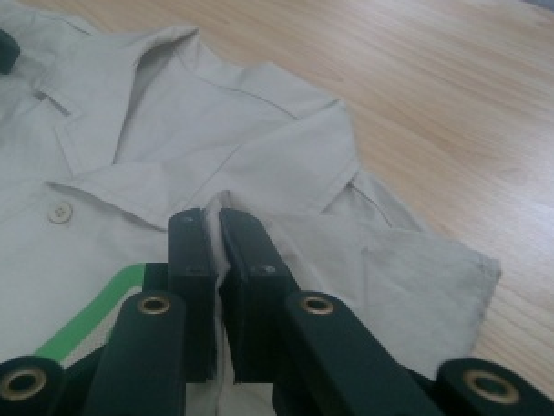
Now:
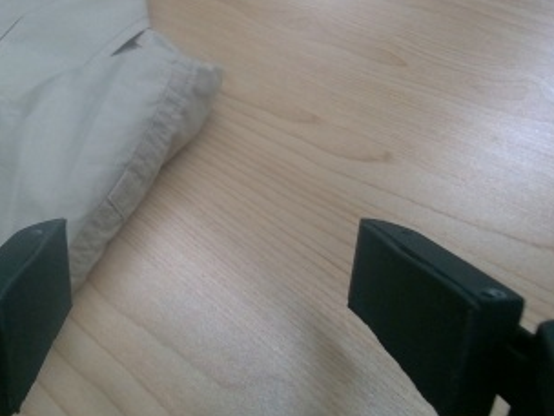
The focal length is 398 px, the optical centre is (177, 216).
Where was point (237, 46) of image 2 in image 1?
[455, 198]
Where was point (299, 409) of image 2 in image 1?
out of view
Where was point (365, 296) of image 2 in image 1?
on the gripper
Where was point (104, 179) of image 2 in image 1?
hidden
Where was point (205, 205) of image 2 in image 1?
out of view
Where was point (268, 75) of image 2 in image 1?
[501, 243]
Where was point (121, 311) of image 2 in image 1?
out of view
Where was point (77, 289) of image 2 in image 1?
out of view
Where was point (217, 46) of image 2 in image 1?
[432, 195]
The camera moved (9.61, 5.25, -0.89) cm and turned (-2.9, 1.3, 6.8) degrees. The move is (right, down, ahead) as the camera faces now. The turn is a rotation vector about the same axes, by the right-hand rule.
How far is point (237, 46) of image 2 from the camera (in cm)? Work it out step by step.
In image 1: (455, 198)
Lens distortion: small
Without the rotation = (455, 198) rotated by (2.9, -1.3, -6.8) degrees = (438, 146)
Disparity in x = 438 - 237 = 201 px
Pixels from centre = 438 - 177 = 261 px
Depth = (focal length * move right - pixels from centre * move ahead) / disparity = (398 * 9.61 - 261 * (-0.89)) / 201 = (3824.78 - (-232.29)) / 201 = 4057.07 / 201 = 20.2 cm
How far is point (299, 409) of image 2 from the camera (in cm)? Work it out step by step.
In image 1: out of view, so can't triangulate
Estimated depth ≈ 10.7 cm
